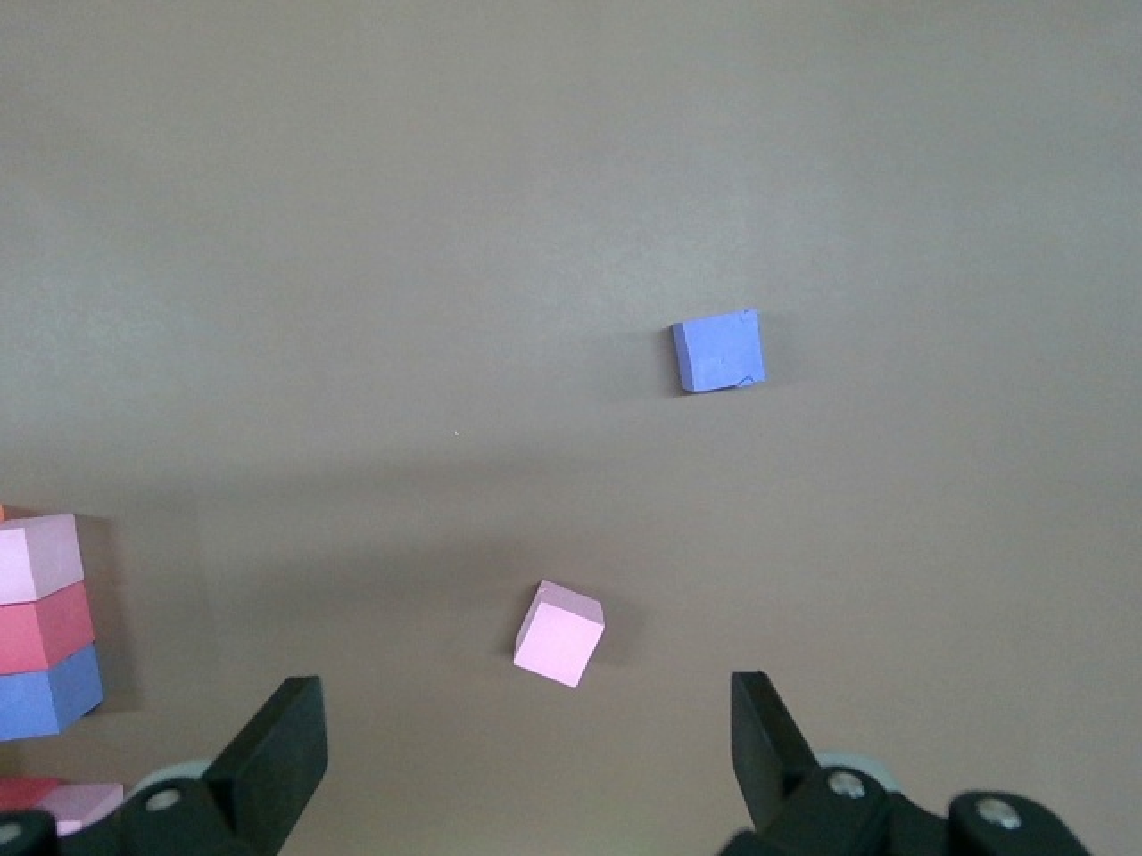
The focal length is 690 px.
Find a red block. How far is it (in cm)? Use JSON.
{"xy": [45, 632], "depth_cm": 58.2}
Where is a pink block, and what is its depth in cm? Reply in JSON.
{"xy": [561, 632], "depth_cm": 58.6}
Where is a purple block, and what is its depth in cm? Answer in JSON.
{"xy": [719, 348], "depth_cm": 56.2}
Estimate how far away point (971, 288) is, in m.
0.62
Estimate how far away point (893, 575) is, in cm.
64.8
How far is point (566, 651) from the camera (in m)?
0.59
